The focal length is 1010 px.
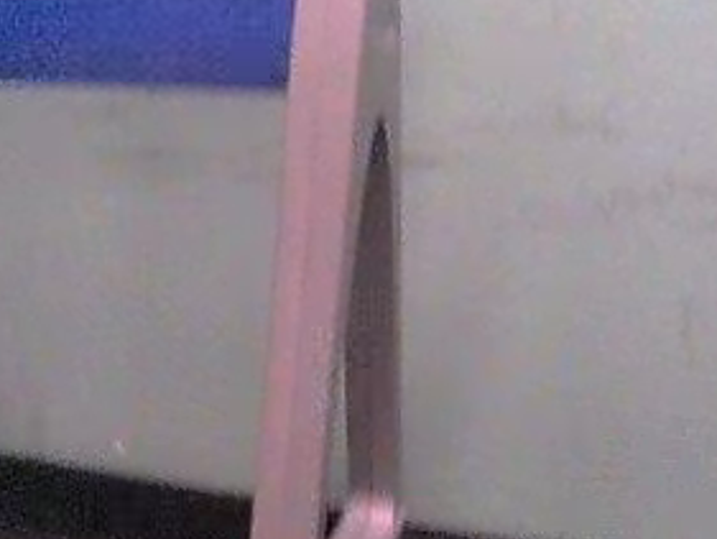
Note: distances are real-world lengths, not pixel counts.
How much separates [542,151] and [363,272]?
0.309 ft

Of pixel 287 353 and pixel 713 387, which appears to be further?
pixel 713 387

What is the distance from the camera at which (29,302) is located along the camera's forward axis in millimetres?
486

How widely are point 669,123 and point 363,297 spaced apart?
13.3cm

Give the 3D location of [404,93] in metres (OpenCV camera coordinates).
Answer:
(0.017, -0.070, 0.422)

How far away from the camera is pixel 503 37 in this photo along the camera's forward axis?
1.341ft

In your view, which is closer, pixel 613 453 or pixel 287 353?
pixel 287 353

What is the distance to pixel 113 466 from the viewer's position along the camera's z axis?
1.633ft

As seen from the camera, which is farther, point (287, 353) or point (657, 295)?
point (657, 295)

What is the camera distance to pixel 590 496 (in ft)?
1.456

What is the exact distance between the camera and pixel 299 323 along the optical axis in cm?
29.6

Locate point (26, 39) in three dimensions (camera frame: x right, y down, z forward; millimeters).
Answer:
(-107, -74, 320)

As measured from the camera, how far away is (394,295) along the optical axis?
384 millimetres

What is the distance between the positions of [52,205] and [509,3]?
22.3cm

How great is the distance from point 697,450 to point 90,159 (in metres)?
0.293

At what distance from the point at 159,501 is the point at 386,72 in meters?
0.245

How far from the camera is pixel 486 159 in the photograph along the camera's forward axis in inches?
16.62

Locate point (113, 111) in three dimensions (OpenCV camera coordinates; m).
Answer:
(-0.111, -0.071, 0.453)

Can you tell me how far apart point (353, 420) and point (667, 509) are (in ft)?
0.460

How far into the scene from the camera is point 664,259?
41.7 centimetres

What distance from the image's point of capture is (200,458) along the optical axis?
0.486 metres
